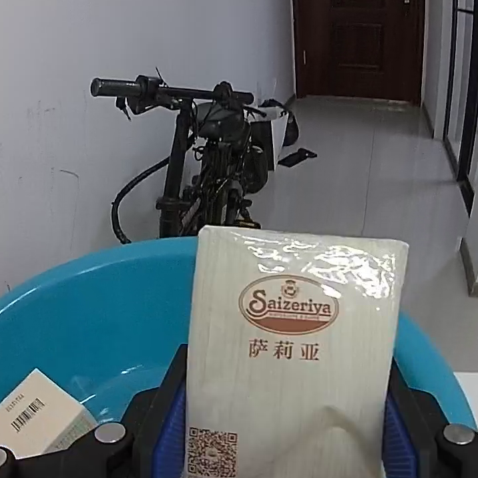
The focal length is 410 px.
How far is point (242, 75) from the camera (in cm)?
234.1
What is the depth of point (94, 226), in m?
1.201
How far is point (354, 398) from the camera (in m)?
0.094
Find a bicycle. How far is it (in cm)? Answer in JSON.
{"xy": [208, 164], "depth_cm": 137.0}
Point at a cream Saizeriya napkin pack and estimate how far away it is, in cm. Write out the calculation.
Pixel: (295, 338)
Endpoints: (187, 368), (386, 383)
Span in pixels = sqrt((386 - 187)^2 + (383 - 368)^2) = 200 px
Actual span ≈ 4.9 cm
Distance from the camera = focal length * actual span / span in pixels = 410 * 4.9 / 200 = 10.0 cm
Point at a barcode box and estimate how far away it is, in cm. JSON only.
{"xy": [41, 414], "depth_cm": 20.1}
